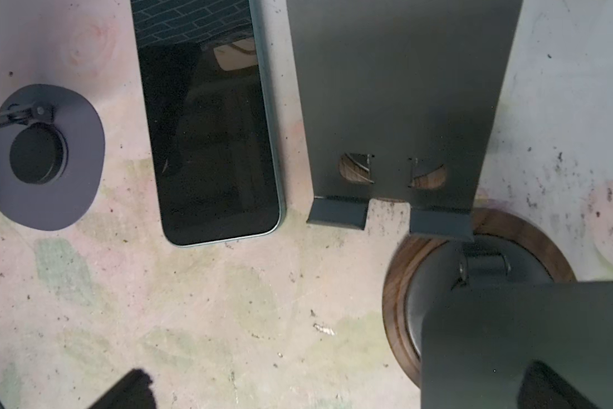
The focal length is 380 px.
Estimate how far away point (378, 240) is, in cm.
20.0
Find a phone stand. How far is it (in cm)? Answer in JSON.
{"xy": [401, 11], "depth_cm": 11.1}
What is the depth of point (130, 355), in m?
0.222
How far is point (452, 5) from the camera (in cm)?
10.7
